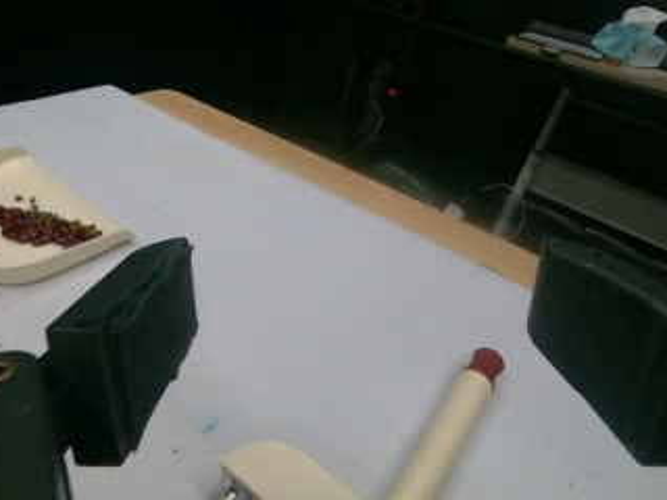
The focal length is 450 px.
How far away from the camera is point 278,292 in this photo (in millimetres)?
346

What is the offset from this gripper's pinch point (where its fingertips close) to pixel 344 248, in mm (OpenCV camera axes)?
(3, -7, 294)

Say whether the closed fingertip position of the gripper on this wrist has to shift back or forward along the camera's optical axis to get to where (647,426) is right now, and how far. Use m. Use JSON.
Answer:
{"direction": "back", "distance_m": 0.043}

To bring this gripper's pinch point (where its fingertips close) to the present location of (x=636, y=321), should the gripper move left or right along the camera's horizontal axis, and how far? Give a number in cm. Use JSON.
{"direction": "right", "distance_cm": 4.1}

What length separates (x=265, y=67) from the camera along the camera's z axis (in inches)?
60.50

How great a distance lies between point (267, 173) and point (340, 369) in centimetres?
26.2

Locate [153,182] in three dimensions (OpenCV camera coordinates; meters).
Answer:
(-0.176, -0.066, 0.439)

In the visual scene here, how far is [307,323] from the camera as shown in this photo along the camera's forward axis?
12.86 inches

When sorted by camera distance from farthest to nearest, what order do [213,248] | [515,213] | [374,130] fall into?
[374,130]
[515,213]
[213,248]

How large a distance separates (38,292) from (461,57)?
1.724 metres

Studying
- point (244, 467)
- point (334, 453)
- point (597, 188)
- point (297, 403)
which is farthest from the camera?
point (597, 188)

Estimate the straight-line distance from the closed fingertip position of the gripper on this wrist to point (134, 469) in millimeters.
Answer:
188

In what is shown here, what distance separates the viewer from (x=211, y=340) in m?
0.299

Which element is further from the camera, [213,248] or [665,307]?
[213,248]

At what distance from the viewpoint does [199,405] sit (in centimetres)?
26.0

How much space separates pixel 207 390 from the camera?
0.268 metres

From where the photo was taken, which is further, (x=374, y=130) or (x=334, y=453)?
(x=374, y=130)

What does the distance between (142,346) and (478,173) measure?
1.834 meters

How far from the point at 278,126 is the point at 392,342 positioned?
1.521 m

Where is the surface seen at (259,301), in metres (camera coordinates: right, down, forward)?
(-0.055, 0.038, 0.336)

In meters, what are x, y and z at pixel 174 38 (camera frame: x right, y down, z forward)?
(-0.507, -0.673, 1.425)

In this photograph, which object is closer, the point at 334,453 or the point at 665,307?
the point at 665,307

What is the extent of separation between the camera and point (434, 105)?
6.085 ft

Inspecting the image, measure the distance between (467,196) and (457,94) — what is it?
39.8cm

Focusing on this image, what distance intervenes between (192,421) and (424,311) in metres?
0.190

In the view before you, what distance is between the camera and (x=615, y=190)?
149.2 centimetres

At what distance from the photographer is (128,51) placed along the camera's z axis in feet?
4.263
